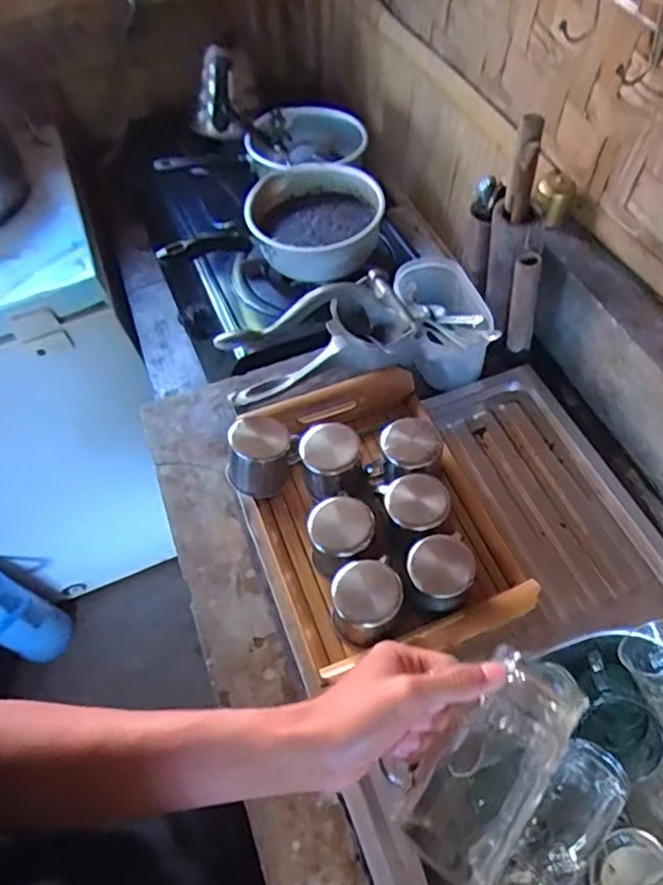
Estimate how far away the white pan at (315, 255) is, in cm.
89.5
